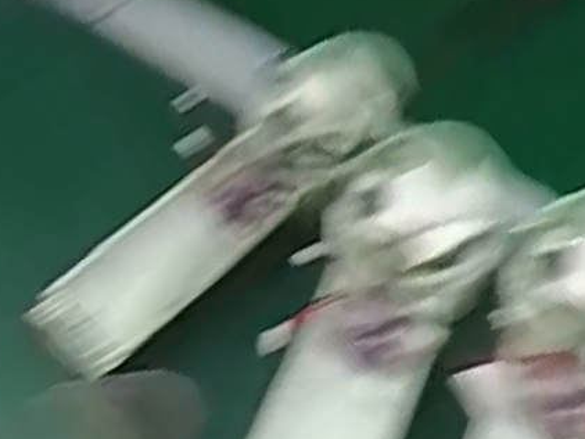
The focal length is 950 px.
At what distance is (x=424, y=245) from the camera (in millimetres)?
363

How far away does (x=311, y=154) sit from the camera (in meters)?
0.397

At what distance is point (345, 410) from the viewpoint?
34.0 centimetres

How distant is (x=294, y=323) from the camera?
345 millimetres

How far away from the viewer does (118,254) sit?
1.238 feet

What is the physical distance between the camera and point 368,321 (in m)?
0.352

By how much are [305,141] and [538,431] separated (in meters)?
0.148

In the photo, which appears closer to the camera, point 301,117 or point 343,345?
point 343,345

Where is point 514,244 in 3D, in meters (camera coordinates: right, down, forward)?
(0.085, 0.009, 0.370)

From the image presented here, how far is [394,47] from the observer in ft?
1.351

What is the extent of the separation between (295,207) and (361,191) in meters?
0.027

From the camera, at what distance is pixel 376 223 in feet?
1.243

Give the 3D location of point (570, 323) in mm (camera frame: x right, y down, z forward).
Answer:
(100, 37, 351)

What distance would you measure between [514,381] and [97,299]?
0.515 feet

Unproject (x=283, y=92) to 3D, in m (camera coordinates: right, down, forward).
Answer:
(-0.004, -0.054, 0.404)

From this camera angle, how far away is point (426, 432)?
1.085 ft

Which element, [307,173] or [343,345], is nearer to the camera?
[343,345]

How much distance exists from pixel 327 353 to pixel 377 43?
14.0 cm

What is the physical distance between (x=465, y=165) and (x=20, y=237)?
0.882 feet

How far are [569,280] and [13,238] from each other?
12.03 inches
